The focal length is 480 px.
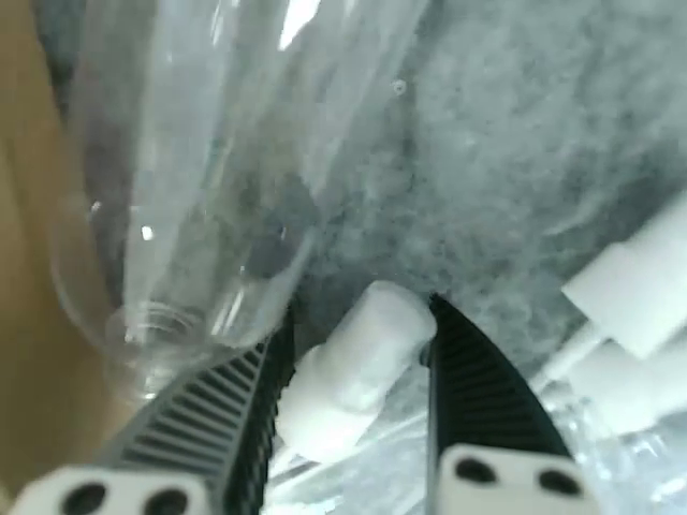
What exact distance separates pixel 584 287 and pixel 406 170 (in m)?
0.05

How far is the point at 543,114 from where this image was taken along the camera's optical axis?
0.10 meters

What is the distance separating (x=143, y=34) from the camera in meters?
0.09

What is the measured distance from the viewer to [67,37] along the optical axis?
0.09m

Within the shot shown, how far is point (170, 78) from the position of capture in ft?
0.34

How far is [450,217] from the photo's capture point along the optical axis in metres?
0.11

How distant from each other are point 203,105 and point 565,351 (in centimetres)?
11.5

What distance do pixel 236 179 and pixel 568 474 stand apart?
0.10 meters

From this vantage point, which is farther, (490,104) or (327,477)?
(327,477)

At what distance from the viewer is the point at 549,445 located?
4.30 inches

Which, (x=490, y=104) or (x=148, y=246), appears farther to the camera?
(x=148, y=246)

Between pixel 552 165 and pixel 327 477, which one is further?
pixel 327 477

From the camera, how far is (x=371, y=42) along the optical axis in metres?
0.09

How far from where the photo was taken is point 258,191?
0.12m

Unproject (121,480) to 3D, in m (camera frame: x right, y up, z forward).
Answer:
(-0.043, -0.043, 0.096)

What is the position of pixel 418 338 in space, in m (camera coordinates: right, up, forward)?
(0.022, -0.022, 0.140)

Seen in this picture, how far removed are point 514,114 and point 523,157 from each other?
10mm

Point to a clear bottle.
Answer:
[184,215]
